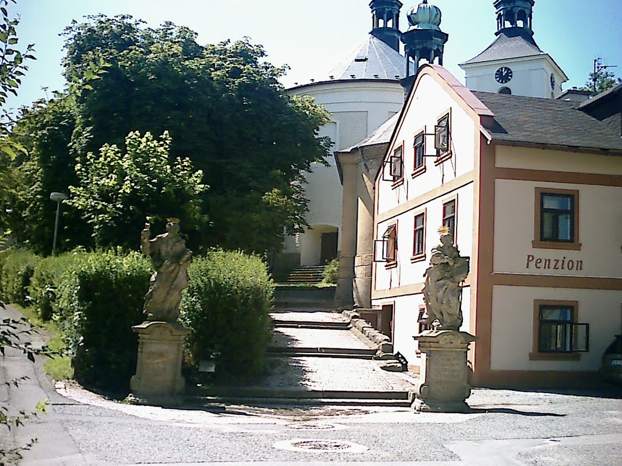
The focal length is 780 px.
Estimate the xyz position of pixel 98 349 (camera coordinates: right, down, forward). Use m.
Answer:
(-4.33, 2.38, 15.86)

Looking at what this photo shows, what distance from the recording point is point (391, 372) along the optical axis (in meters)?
20.9

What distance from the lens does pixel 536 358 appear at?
764 inches

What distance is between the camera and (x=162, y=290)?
48.4 ft

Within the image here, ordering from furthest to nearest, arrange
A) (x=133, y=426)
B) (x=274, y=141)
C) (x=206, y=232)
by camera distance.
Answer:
(x=274, y=141) > (x=206, y=232) > (x=133, y=426)

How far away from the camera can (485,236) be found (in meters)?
19.5

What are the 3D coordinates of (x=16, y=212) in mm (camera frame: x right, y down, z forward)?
(-1859, -128, 4918)

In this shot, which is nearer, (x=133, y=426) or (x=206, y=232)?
(x=133, y=426)

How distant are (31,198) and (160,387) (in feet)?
58.3

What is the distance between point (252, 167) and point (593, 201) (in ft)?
46.4

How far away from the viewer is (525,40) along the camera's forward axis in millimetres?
56156

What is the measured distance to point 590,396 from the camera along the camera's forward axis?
17.3 meters

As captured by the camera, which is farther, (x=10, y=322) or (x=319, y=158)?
(x=319, y=158)

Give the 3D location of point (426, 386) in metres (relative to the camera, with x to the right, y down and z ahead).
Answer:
(2.22, 2.96, 15.05)

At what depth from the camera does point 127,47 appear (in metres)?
32.0

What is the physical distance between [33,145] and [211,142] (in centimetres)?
2420

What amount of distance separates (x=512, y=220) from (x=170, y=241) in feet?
30.1

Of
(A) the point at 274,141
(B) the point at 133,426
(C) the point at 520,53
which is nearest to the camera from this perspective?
(B) the point at 133,426

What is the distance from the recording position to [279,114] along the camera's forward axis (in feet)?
107

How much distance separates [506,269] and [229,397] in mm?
7892

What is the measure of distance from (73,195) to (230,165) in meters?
6.02

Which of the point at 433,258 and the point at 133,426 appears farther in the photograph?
the point at 433,258

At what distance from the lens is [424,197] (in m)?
24.5
